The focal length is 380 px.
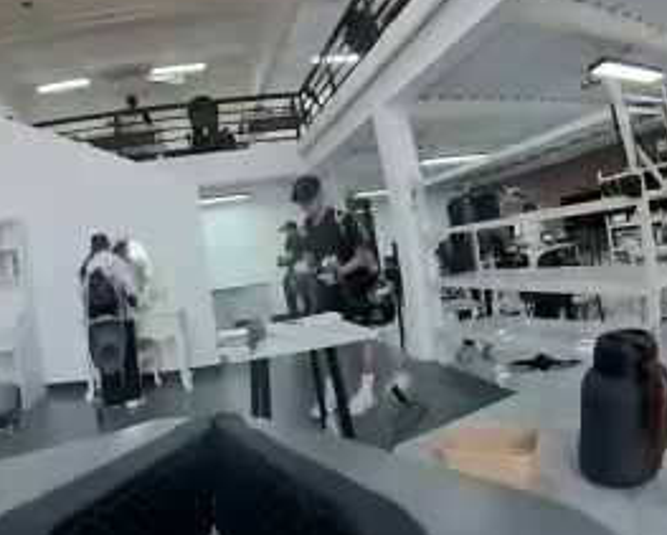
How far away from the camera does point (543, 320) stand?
2905 millimetres

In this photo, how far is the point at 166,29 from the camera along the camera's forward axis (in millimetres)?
5751

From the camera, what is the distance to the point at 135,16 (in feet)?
16.84

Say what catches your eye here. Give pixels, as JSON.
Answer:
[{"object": "container", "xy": [500, 452]}, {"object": "jug", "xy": [622, 406]}]

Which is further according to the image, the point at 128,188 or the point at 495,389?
the point at 128,188

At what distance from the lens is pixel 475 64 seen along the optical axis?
3234 millimetres

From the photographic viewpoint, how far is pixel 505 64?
3.30 metres

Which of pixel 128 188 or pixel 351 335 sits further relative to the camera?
pixel 128 188

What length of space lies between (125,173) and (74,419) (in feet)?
7.81

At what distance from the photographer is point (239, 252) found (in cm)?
581.2

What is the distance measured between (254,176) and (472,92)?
9.692ft

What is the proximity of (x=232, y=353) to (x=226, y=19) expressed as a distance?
6.84 meters

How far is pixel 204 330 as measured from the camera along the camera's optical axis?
3630 millimetres

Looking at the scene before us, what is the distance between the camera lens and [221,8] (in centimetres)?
572.8

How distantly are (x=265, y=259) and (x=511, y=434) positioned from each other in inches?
215.19

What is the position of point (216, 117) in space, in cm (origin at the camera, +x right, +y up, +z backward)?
(-162.4, 218.6, -512.6)

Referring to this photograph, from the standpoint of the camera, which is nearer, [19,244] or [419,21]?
[419,21]

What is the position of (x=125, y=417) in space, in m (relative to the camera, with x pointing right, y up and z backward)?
(-1.549, -1.216, -2.611)
